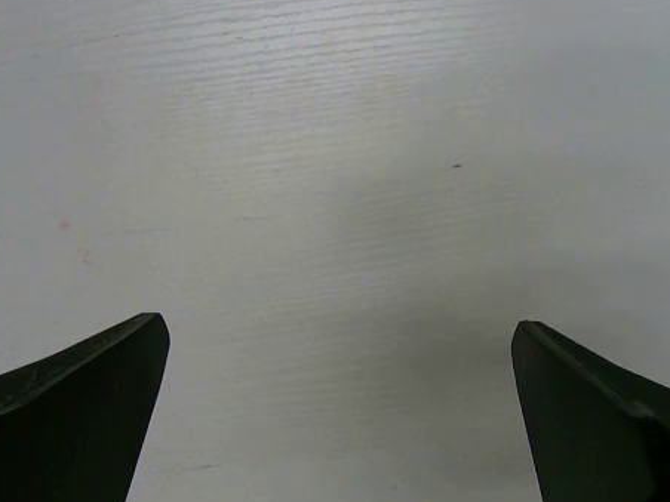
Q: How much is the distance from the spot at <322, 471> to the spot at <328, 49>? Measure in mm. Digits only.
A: 216
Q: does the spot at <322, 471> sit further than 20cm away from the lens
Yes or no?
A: yes
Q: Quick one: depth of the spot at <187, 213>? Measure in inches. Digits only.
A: 11.7
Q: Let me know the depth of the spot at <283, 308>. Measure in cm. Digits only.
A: 29.8
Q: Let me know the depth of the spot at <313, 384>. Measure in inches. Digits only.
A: 11.9
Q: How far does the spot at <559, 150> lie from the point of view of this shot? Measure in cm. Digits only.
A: 26.8
